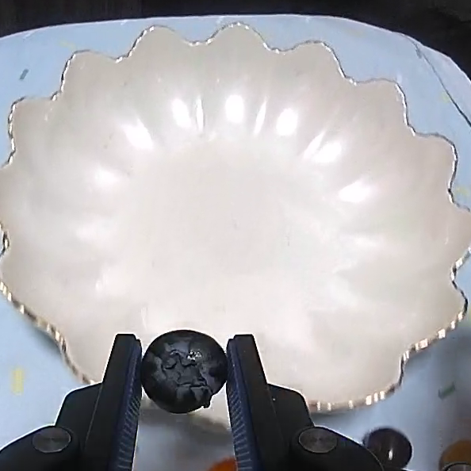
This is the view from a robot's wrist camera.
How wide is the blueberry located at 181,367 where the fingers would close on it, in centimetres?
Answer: 2.0
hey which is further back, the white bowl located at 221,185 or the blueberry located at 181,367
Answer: white bowl
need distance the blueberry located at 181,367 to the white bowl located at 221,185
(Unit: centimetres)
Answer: 22.6
